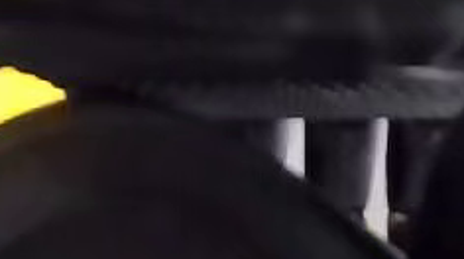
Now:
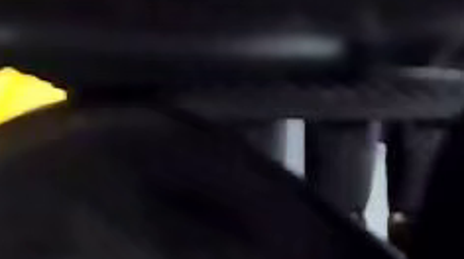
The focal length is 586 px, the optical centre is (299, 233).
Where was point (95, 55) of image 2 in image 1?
on the gripper
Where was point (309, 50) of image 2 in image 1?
on the gripper
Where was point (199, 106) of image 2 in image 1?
on the gripper
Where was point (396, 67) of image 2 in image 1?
on the gripper
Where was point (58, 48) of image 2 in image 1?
on the gripper
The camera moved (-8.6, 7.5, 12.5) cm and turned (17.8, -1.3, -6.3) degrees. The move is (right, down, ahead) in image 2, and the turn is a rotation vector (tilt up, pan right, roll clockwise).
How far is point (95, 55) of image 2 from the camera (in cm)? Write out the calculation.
In image 1: it moves with the camera, so can't triangulate
Depth ≈ 6.1 cm
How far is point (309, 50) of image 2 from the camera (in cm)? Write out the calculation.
In image 1: it moves with the camera, so can't triangulate
Depth ≈ 5.9 cm
